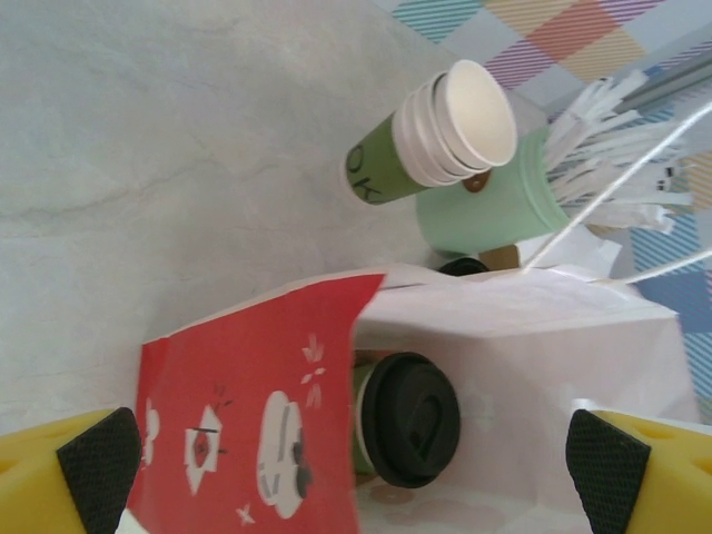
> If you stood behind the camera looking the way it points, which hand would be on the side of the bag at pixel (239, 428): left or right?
left
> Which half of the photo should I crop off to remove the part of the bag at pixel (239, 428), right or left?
left
